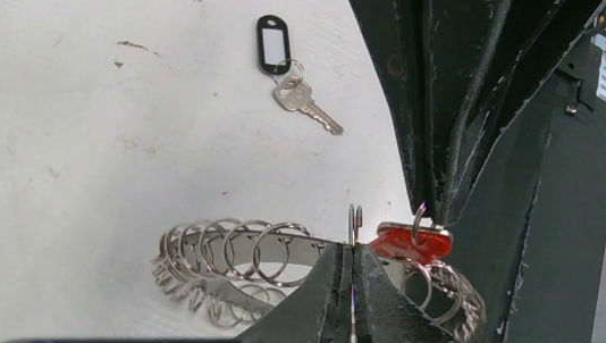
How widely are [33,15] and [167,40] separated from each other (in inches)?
2.96

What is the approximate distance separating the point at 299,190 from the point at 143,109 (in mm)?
103

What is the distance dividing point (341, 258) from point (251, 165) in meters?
0.188

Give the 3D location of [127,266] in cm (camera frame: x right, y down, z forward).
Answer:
(-9.2, 5.1, 27.1)

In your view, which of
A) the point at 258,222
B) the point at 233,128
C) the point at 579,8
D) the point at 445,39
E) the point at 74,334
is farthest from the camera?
the point at 233,128

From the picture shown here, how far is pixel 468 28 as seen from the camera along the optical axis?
0.313ft

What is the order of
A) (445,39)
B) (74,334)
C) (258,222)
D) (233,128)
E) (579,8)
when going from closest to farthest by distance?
(445,39), (579,8), (74,334), (258,222), (233,128)

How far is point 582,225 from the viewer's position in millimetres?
347

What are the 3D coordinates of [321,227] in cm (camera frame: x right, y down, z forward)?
(1.2, 3.5, 30.2)

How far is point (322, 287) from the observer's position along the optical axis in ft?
0.338

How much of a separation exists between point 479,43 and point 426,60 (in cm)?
1.4

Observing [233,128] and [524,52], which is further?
[233,128]

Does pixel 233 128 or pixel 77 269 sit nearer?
pixel 77 269

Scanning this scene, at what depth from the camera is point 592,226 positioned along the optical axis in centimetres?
34.9

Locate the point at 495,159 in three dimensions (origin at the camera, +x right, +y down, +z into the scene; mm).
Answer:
(142, -9, 350)

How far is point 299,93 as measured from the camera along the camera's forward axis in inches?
13.12

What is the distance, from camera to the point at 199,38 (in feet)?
1.090

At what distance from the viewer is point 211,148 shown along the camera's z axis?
1.004 feet

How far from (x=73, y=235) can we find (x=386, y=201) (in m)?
0.181

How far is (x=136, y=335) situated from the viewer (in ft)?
0.853

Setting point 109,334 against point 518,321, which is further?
point 518,321

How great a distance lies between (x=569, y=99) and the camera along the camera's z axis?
0.386 meters

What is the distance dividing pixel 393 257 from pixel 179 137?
0.184 meters
